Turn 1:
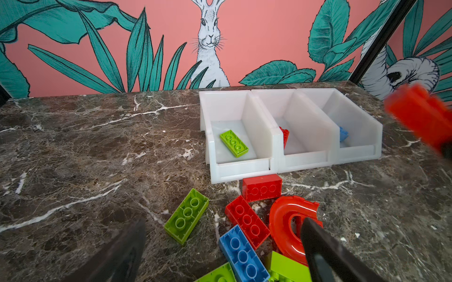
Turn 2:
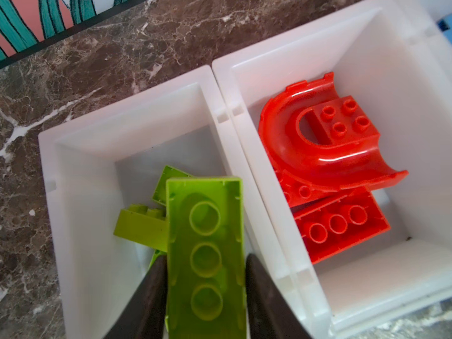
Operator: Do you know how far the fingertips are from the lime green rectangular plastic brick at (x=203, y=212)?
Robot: 2.8 centimeters.
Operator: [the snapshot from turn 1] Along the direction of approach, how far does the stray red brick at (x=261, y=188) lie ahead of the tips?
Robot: 13.6 centimeters.
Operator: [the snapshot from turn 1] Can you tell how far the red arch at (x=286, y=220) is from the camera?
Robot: 24.1 centimeters.
